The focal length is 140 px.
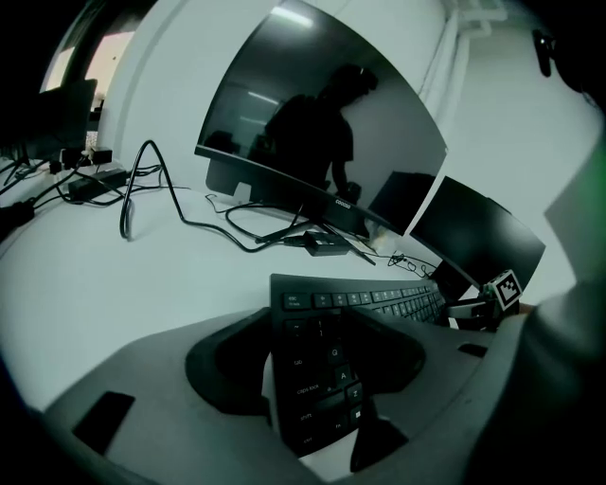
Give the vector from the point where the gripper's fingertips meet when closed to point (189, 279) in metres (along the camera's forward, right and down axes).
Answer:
(0.018, -0.135, -0.012)

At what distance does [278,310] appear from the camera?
89mm

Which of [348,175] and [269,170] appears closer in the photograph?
[269,170]

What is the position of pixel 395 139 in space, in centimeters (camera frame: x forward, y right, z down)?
(26.2, 21.1, -24.2)

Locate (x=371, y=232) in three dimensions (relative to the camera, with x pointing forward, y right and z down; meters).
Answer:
(0.502, 0.244, -0.035)

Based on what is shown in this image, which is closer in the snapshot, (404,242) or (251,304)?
(251,304)

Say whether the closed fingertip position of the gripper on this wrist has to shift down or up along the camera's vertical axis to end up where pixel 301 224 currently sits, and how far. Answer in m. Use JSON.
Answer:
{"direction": "up", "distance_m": 0.094}

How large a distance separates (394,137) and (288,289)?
388mm

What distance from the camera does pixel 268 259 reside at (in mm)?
218

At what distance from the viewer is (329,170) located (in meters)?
0.266

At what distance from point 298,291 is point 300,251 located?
181mm

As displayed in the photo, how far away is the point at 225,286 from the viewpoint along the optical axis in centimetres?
14.6

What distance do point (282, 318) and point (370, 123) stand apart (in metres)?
0.361

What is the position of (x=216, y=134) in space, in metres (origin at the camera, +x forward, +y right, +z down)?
(0.173, -0.143, -0.171)

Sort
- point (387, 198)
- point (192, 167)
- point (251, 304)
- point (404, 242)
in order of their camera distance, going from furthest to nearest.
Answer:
point (404, 242) > point (387, 198) > point (192, 167) > point (251, 304)

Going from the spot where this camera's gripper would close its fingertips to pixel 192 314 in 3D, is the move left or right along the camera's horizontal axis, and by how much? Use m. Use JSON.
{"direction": "left", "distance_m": 0.113}

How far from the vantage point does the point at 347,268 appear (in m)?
0.304

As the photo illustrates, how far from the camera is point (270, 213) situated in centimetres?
37.0

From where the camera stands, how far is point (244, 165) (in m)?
0.215

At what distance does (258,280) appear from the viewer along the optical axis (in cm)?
17.4

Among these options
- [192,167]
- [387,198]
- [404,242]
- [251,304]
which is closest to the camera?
[251,304]

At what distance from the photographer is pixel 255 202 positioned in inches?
13.69

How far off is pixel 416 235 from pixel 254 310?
0.664 m

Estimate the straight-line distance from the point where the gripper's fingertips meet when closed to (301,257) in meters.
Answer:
0.156

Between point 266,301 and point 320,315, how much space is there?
0.084 m

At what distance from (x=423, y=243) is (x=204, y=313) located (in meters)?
0.708

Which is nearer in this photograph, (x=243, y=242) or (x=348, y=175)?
(x=243, y=242)
